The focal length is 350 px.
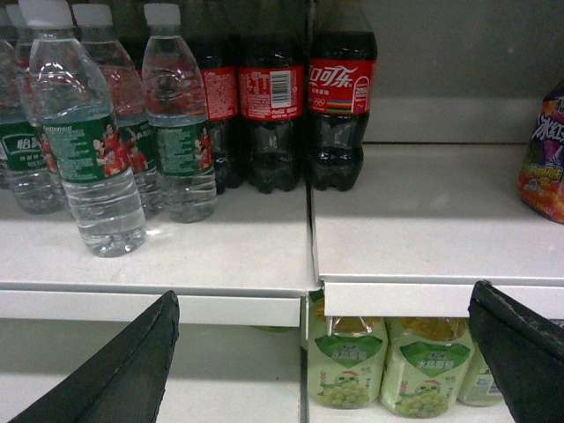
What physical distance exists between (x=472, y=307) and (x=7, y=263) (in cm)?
42.2

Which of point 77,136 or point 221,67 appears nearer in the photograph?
point 77,136

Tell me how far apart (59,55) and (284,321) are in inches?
11.39

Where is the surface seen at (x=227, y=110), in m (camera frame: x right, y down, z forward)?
(-0.072, -0.131, 0.420)

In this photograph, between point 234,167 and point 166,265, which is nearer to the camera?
point 166,265

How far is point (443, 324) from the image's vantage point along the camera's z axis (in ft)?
1.244

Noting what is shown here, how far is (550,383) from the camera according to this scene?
0.233ft

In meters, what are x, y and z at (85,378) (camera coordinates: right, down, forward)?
(-0.039, 0.031, 0.068)

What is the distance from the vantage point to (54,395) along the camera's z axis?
6.3cm

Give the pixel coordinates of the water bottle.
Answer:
(89,150)

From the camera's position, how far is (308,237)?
15.55 inches

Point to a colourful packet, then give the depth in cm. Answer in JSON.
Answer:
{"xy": [545, 159], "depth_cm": 38.7}

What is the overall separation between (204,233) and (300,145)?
0.168m

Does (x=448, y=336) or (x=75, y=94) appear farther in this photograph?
(x=448, y=336)

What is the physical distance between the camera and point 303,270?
34.1 centimetres

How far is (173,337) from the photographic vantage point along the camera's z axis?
0.316 ft

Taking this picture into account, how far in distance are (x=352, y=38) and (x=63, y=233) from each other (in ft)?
1.278

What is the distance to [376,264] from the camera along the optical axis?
33.0cm

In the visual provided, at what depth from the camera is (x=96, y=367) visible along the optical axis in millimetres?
70
